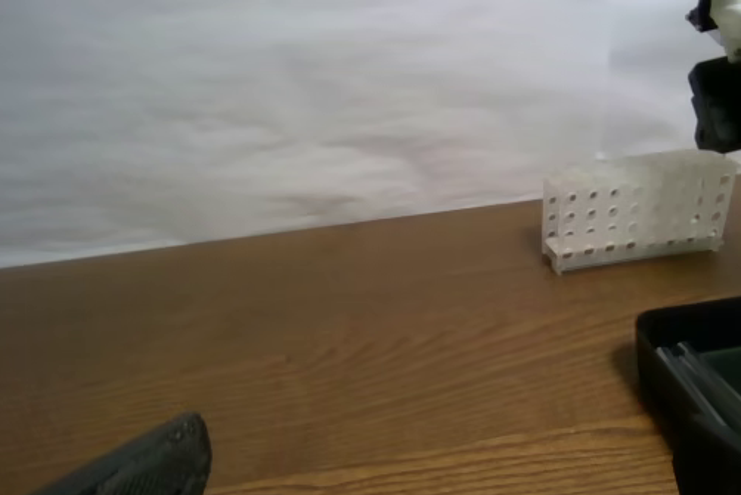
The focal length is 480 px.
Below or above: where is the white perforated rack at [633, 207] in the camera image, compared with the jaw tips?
above
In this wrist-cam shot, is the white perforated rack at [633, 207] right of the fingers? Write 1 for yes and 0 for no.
1
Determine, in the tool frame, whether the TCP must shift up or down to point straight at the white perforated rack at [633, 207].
down
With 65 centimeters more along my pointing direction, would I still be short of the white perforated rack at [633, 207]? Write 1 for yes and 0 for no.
0
